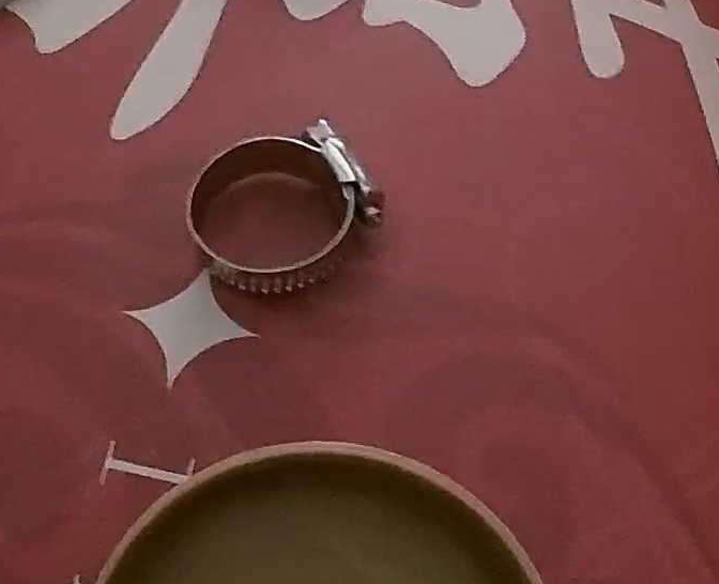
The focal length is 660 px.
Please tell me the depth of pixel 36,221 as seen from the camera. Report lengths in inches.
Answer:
I'd estimate 5.8 in.
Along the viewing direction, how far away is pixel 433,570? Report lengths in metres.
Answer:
About 0.105 m.
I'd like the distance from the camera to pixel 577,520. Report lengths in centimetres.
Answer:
12.1 cm from the camera.
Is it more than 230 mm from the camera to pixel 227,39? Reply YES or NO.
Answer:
NO
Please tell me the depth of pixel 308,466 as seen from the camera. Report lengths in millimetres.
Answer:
It's about 110 mm away.
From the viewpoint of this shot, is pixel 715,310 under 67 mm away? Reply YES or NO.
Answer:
NO
